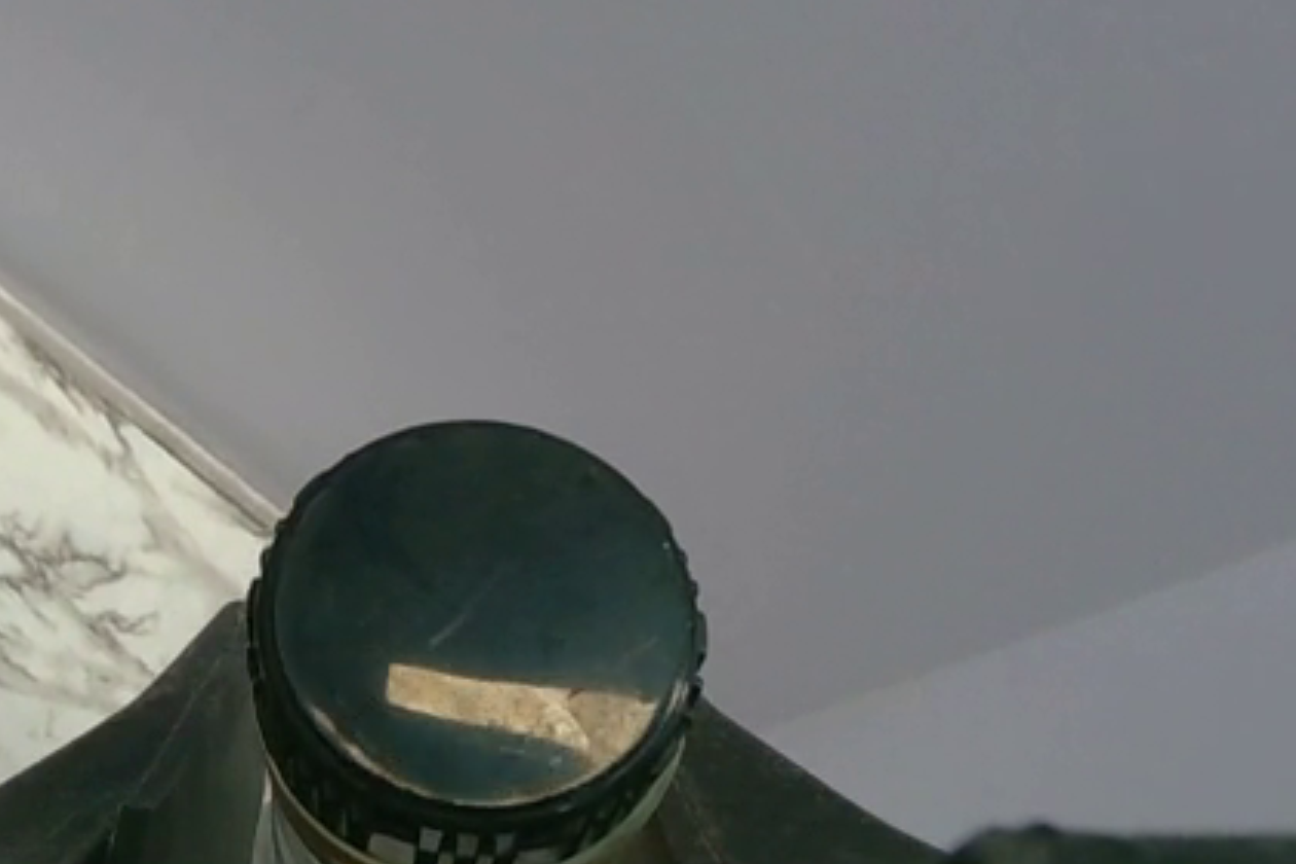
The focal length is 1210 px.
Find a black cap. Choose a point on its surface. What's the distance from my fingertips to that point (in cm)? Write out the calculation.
Where the fingertips would meet: pixel (449, 633), depth ≈ 14.9 cm
Black cap: pixel (476, 637), depth ≈ 9.9 cm
Ahead = object depth − fingertip depth = 9.9 − 14.9 = -5.0 cm
Right of the fingertips ≈ 0.4 cm
Down from the fingertips ≈ -0.6 cm
Total distance = √(ahead² + right² + down²) = √((-5.0)² + 0.4² + (-0.6)²) = 5.1 cm
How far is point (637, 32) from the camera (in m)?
0.45
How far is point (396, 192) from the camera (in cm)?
50.8
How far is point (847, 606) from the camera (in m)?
0.63
